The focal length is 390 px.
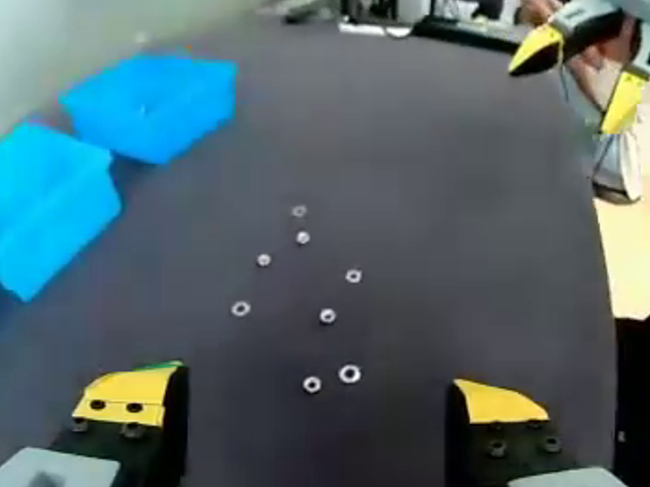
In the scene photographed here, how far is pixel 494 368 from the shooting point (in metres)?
0.185

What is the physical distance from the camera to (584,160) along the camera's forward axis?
0.318 metres

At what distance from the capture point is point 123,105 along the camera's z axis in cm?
38.7

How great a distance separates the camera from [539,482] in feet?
0.194

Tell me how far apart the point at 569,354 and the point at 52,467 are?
0.230 meters

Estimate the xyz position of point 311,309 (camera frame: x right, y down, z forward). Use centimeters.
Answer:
(-0.8, 3.6, 21.5)

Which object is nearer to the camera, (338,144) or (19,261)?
(19,261)

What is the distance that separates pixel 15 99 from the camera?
1.350ft

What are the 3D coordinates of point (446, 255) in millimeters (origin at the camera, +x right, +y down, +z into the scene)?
(76, 8, 240)

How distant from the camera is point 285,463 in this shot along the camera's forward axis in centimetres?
15.5

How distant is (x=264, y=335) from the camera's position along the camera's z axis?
0.668 feet

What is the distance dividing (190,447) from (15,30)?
570 millimetres

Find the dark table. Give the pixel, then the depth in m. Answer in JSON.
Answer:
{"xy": [459, 186], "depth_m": 0.289}

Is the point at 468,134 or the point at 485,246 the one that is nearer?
the point at 485,246

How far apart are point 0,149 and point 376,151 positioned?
34.6cm

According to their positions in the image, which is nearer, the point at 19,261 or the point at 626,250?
the point at 19,261

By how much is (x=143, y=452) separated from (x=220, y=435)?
11.0 centimetres

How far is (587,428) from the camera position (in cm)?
15.3
